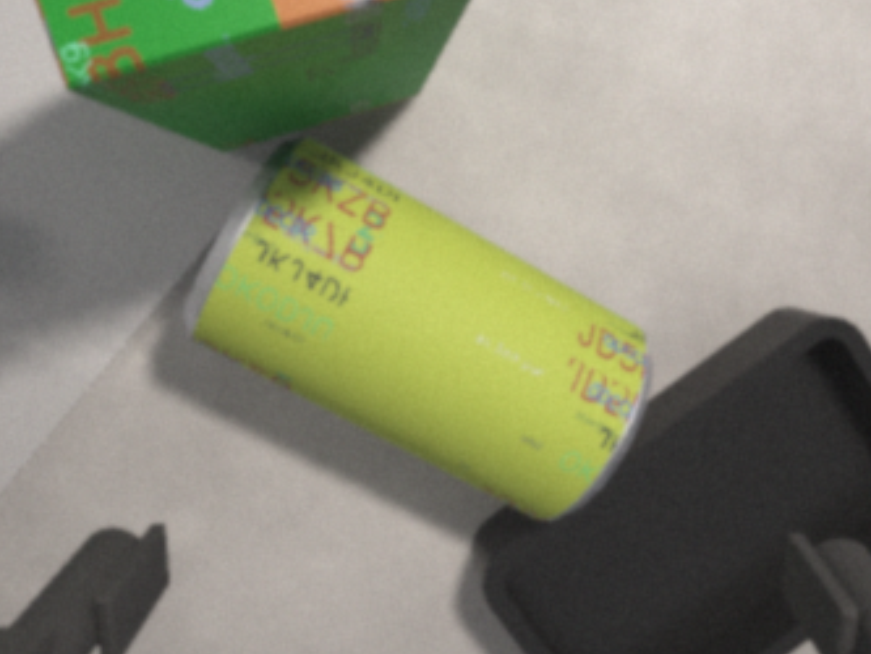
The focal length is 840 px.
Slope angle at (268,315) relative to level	22°
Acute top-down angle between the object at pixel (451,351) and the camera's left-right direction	29°
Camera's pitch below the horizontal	80°
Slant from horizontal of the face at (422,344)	0°
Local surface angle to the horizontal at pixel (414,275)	26°
